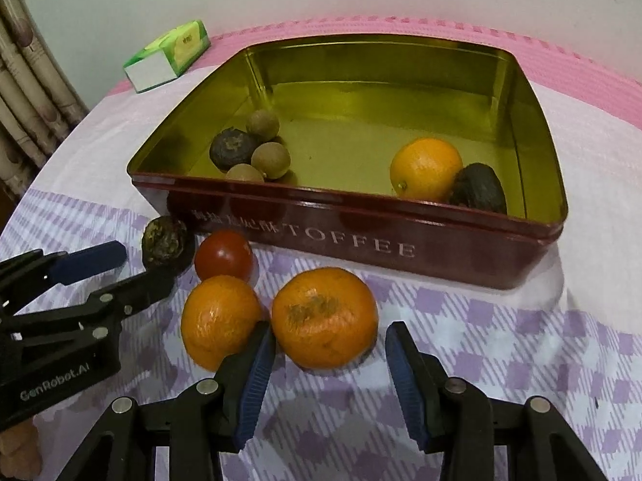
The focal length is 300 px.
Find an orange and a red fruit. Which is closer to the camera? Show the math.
Orange: pixel (325, 313), depth ~ 10.5 cm
Red fruit: pixel (225, 252), depth ~ 13.5 cm
Compare the depths: 10.5 < 13.5
Closer to the camera: orange
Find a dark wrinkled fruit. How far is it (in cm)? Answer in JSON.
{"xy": [478, 189], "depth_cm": 11.5}
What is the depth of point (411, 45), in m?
0.19
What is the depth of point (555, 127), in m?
0.18
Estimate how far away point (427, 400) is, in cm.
7.1
